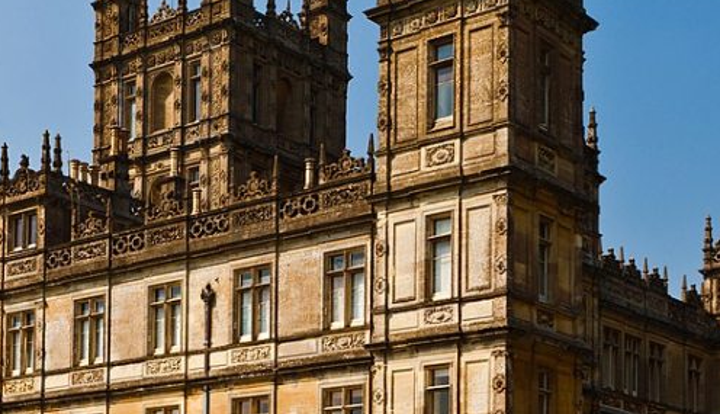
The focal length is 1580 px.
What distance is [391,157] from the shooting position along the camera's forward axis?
3879cm

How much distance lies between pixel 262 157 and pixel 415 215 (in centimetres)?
2138

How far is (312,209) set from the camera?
41.2 meters

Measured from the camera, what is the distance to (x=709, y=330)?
56.0 metres

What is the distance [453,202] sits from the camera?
37.3 meters

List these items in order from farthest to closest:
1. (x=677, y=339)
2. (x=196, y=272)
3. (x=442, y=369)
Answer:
(x=677, y=339) > (x=196, y=272) > (x=442, y=369)

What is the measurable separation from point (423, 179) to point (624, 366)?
15.1 m

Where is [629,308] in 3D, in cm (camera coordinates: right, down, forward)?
(848, 321, 5000)

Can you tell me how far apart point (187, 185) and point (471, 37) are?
21.6m

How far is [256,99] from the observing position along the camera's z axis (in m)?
59.6

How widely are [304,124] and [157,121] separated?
5665 millimetres

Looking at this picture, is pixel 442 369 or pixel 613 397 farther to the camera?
pixel 613 397

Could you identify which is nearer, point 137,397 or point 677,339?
point 137,397

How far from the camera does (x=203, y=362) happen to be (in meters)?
43.0

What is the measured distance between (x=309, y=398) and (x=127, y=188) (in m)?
13.3

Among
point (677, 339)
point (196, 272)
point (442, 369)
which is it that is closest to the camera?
point (442, 369)

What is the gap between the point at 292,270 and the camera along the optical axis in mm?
41245

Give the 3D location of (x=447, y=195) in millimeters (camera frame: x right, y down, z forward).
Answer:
(2070, -270, 37438)

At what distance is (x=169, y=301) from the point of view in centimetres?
4430

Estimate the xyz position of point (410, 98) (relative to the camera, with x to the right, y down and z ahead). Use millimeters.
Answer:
(1221, -2658, 38911)

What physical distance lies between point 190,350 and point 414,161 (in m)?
9.30

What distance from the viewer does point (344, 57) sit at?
64.0m

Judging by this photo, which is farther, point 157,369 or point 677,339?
point 677,339
